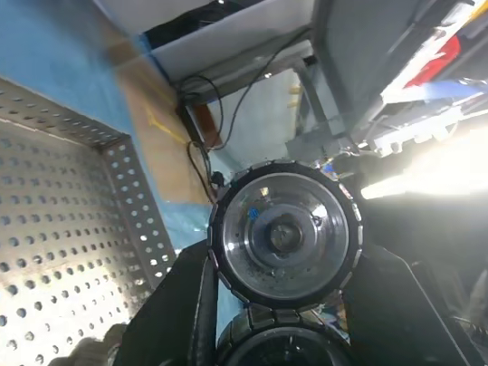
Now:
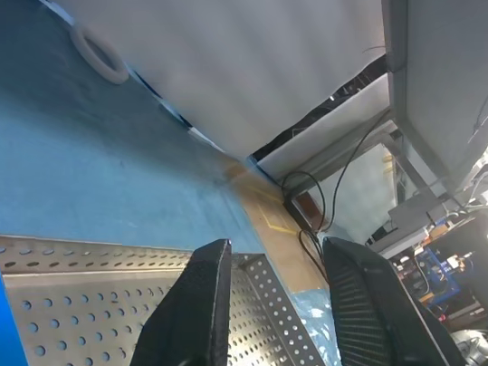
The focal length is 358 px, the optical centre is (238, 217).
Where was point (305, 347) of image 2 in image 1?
[165, 257]
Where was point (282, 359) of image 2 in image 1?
[133, 268]
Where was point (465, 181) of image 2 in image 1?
[365, 118]
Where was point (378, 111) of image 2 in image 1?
[297, 27]
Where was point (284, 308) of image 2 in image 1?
[146, 207]
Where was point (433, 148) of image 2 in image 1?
[342, 78]
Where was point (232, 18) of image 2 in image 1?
out of view
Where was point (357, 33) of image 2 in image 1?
out of view
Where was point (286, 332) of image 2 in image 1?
[143, 238]
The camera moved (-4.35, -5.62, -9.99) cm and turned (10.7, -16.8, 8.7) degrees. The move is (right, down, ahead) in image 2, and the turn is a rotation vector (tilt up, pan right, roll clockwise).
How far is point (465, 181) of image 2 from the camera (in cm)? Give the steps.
In image 1: (365, 118)
Lens distortion: small
Without the rotation = (365, 118) rotated by (-10.7, 16.8, -8.7) degrees = (478, 149)
Parallax in y = 149 - 181 = -32 px
Pixels from centre = 149 - 217 = -68 px
Depth = (focal length * move down - pixels from centre * move ahead) / parallax = (358 * (-5.62) - (-68) * (-9.99)) / (-32) = (-2011.96 - 679.32) / (-32) = -2691.28 / (-32) = 84.1 cm
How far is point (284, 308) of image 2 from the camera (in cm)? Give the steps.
In image 1: (146, 207)
Lens distortion: small
Without the rotation = (146, 207) rotated by (-10.7, 16.8, -8.7) degrees = (257, 280)
Parallax in y = 280 - 308 = -28 px
Pixels from centre = 280 - 217 = 63 px
Depth = (focal length * move down - pixels from centre * move ahead) / parallax = (358 * (-5.62) - 63 * (-9.99)) / (-28) = (-2011.96 - (-629.37)) / (-28) = -1382.59 / (-28) = 49.4 cm
